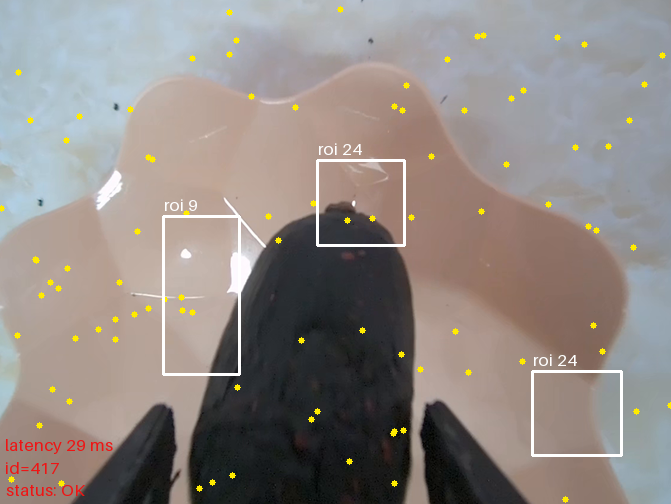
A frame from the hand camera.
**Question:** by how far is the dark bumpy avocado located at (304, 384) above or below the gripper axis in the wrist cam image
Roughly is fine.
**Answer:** 19 mm up

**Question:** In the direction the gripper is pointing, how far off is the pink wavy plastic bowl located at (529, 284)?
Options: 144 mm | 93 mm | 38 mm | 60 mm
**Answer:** 60 mm

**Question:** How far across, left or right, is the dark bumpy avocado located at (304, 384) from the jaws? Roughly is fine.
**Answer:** 3 mm right

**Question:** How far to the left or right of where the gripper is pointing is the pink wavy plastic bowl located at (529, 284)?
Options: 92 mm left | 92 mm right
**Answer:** 92 mm right

